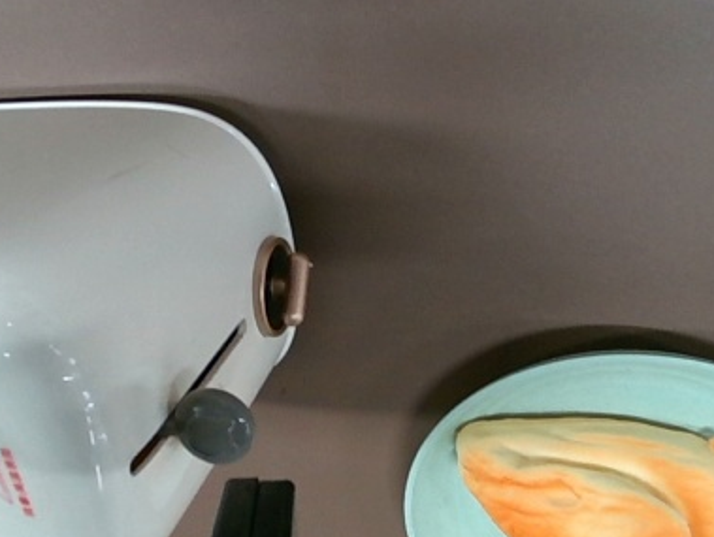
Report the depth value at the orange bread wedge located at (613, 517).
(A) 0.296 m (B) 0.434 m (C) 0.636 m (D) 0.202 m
A
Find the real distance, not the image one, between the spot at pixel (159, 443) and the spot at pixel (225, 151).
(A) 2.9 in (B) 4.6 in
B
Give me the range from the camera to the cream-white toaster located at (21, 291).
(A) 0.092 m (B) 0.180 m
B
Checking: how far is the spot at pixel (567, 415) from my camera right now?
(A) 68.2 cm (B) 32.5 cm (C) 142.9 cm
B
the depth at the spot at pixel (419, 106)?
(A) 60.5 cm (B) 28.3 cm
B
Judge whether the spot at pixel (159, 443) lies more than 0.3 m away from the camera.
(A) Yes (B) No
B
